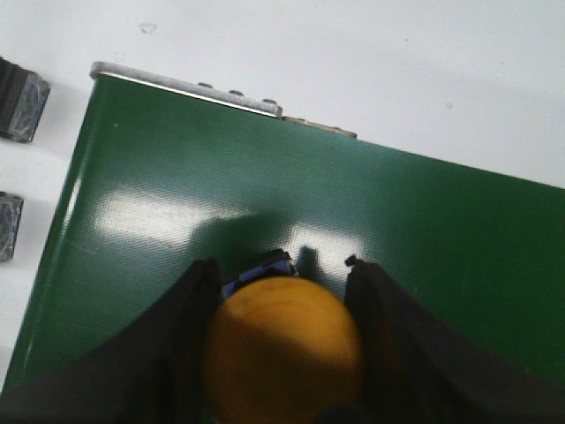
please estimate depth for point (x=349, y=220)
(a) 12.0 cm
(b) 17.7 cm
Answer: (b) 17.7 cm
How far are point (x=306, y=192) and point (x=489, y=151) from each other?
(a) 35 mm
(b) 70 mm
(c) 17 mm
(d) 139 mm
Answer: (d) 139 mm
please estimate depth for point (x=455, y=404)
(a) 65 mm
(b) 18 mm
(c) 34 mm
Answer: (a) 65 mm
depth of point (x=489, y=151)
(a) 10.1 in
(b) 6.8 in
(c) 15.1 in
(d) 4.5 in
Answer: (a) 10.1 in
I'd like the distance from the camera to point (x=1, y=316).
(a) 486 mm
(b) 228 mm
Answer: (b) 228 mm
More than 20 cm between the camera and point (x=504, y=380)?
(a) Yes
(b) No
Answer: (b) No
